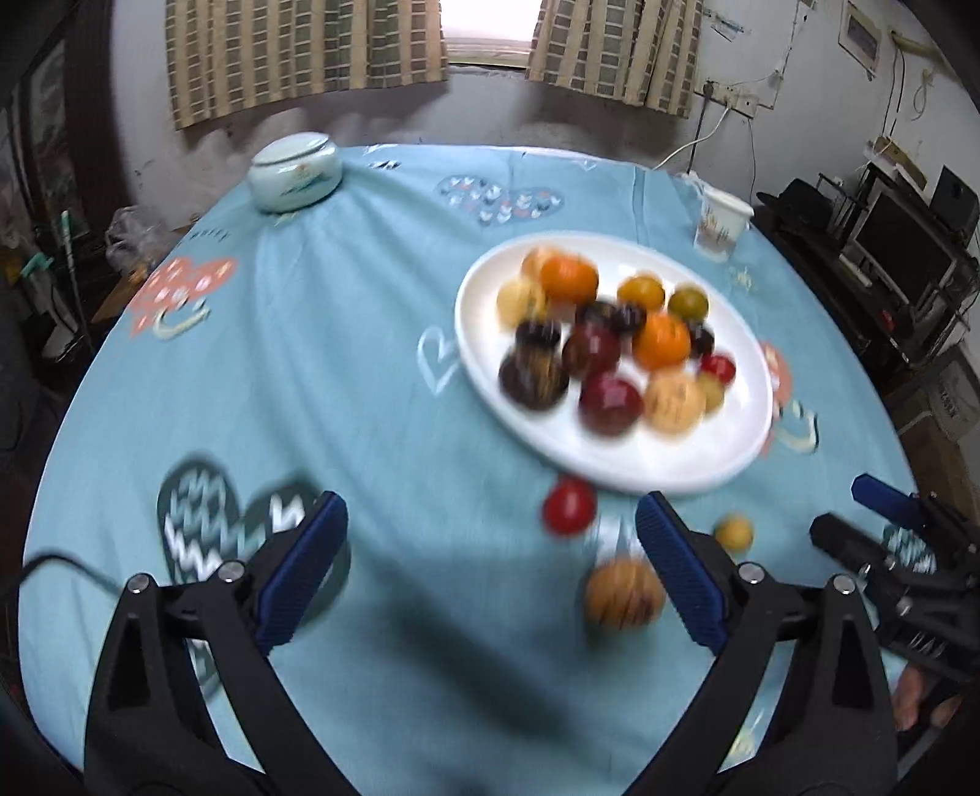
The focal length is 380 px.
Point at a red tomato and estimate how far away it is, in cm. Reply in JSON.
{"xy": [570, 506], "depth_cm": 18.5}
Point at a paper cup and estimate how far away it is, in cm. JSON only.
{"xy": [720, 224], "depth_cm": 36.9}
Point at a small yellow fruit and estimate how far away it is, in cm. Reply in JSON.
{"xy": [734, 533], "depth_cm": 18.2}
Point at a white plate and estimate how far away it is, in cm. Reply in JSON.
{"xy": [613, 473], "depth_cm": 18.7}
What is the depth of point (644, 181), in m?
0.526
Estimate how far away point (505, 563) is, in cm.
18.7
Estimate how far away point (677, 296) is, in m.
0.292
